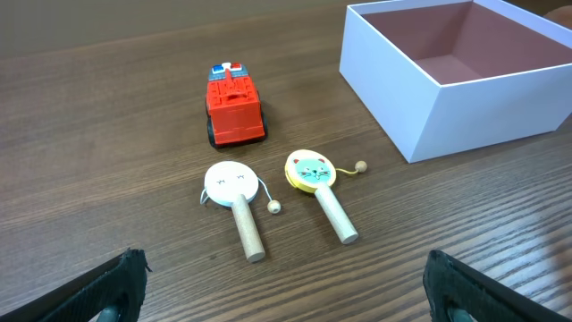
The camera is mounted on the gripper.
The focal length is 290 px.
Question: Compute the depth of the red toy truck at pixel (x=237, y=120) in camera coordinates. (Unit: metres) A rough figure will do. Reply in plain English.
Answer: The camera sees the red toy truck at pixel (x=237, y=120) at a depth of 0.28 metres.

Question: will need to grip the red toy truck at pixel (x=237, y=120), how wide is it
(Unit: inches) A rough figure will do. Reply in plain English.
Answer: The real width of the red toy truck at pixel (x=237, y=120) is roughly 2 inches.

